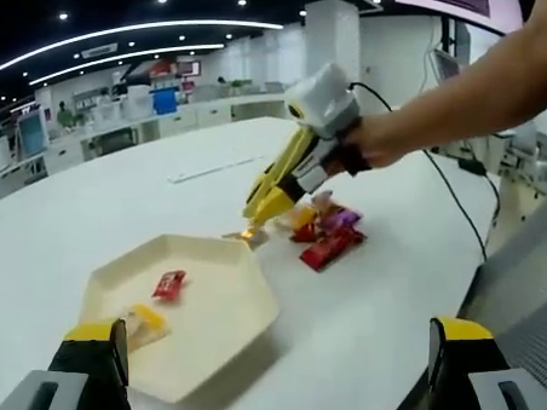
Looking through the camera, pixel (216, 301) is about 0.253 metres away.
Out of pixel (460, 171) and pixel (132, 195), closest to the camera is pixel (132, 195).
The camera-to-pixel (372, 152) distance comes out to 0.292 metres.
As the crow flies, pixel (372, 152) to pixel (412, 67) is 4.907 metres.
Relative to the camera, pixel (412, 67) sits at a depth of 3.731 metres.
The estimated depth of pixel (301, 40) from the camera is 4.989 metres.
